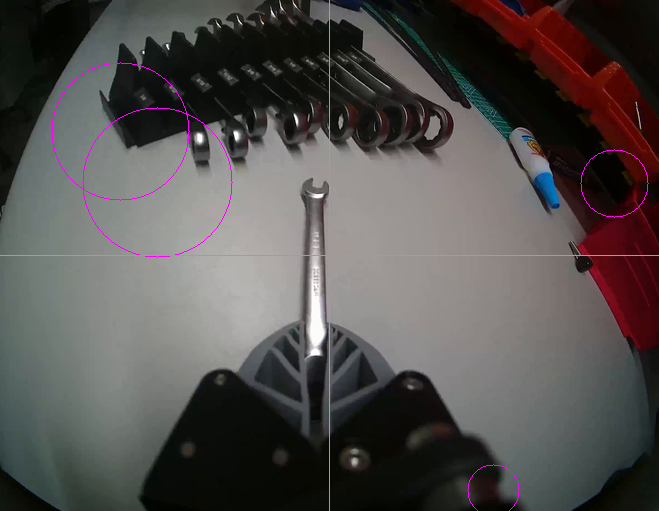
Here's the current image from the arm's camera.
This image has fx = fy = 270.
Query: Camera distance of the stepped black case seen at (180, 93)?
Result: Its depth is about 13.9 centimetres.
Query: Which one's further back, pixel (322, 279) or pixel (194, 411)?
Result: It would be pixel (322, 279).
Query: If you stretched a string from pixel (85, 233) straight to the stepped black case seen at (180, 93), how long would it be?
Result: roughly 9.4 centimetres
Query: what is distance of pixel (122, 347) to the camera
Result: It's about 9.5 centimetres away.
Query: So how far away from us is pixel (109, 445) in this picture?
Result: Roughly 7.6 centimetres from the viewpoint.
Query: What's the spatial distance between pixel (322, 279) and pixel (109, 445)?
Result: Roughly 11.1 centimetres.
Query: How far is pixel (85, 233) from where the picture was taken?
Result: Around 10.9 centimetres.
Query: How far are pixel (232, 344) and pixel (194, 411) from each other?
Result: That's roughly 4.9 centimetres.
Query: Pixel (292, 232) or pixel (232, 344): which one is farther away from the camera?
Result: Pixel (292, 232), by depth.
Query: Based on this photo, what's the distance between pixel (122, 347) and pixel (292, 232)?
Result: Best guess: 9.4 centimetres.
